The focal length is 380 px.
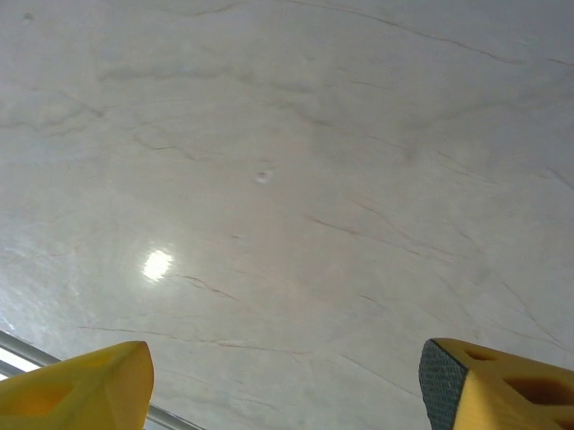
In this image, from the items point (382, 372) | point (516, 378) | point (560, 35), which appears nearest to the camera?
point (516, 378)

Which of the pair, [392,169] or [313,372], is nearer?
[392,169]

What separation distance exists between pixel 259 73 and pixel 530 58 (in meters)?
0.12

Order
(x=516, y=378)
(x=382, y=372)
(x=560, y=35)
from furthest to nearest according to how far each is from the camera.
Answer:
1. (x=382, y=372)
2. (x=560, y=35)
3. (x=516, y=378)

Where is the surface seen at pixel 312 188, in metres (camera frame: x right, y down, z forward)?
(0.013, -0.013, 0.193)

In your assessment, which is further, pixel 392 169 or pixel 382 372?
pixel 382 372

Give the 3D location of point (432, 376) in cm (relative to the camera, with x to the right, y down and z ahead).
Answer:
(3.4, 3.8, 8.7)

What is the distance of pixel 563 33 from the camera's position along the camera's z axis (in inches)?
6.67

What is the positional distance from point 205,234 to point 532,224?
169mm

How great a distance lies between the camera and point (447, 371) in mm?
80

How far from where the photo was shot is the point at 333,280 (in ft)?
0.67

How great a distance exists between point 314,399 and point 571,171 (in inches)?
7.28

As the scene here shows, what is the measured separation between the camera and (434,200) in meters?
0.19

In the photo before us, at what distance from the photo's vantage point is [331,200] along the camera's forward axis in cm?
19.4

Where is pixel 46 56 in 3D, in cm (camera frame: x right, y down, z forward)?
(-11.9, -7.9, 18.4)

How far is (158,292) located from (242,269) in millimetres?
51

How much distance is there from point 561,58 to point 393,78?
7.5cm

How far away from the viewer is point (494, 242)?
0.20 m

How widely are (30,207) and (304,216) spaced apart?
0.497 ft

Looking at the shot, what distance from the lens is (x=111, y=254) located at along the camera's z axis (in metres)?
0.21

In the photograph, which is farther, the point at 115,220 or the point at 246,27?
the point at 115,220

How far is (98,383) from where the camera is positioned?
68mm

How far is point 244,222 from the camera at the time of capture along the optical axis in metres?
0.20
